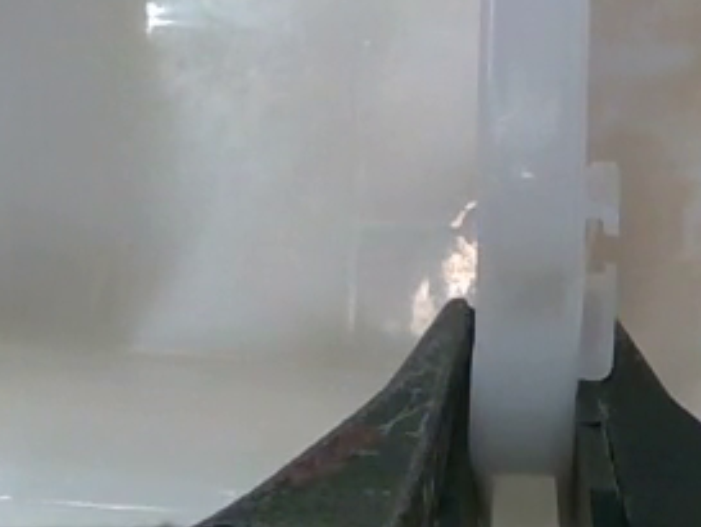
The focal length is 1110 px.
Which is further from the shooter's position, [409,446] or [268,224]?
[268,224]

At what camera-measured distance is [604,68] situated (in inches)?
6.91

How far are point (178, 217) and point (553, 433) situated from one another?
0.10 m

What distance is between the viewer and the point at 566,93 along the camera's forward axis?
0.10 m

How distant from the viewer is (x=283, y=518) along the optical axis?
0.08m

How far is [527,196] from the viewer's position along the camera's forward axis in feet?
0.35

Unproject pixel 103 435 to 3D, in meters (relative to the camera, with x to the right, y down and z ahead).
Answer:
(-0.041, 0.029, 0.207)

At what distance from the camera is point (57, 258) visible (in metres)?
0.20

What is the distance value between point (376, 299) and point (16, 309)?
6.4cm

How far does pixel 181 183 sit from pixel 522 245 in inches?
3.86

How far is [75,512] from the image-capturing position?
0.697 feet

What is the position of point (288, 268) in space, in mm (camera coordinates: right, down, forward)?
(-9, 1, 192)

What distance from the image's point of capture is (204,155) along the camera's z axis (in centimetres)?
19.2

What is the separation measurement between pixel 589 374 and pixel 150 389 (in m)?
0.11

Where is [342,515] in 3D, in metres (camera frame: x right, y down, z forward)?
(0.000, 0.018, 0.082)

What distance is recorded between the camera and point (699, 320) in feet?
0.59

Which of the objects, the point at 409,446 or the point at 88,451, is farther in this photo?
the point at 88,451

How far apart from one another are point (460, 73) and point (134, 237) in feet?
0.20

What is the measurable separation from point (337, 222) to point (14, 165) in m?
0.06

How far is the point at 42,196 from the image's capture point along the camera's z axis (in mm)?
201
